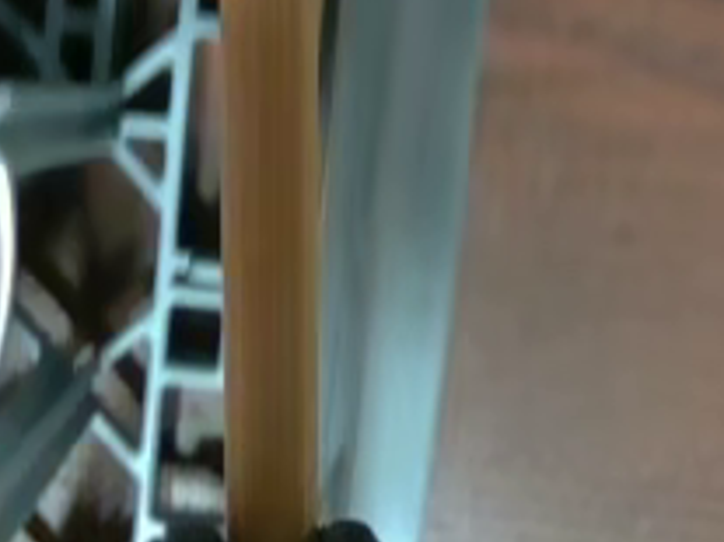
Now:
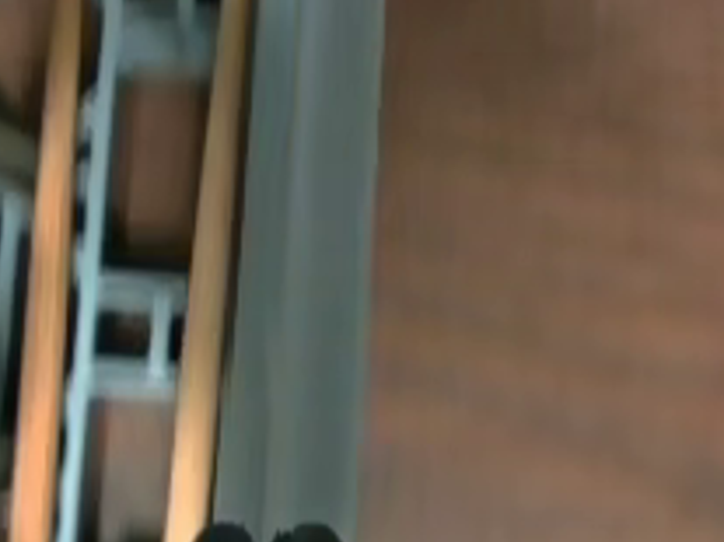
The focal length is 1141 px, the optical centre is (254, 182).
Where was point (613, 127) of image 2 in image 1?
out of view
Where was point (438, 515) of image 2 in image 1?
[532, 134]
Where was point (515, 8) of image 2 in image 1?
out of view
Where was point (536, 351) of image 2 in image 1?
out of view
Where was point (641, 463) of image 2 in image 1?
out of view
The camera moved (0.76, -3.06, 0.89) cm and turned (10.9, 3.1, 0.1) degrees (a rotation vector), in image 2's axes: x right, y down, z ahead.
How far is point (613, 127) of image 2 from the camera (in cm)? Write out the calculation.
In image 1: out of view, so can't triangulate
Estimated depth ≈ 22.9 cm
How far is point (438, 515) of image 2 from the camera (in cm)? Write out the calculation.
In image 1: (532, 134)
Lens distortion: small
Without the rotation = (532, 134) rotated by (-10.9, -3.1, -0.1) degrees = (470, 351)
Shift in y = 351 - 515 = -164 px
Pixels from centre = 351 - 182 = 169 px
Depth = (focal length × move down - pixels from centre × move ahead) / shift = (1141 × (-3.06) - 169 × 0.89) / (-164) = (-3491.46 - 150.41) / (-164) = -3641.87 / (-164) = 22.2 cm
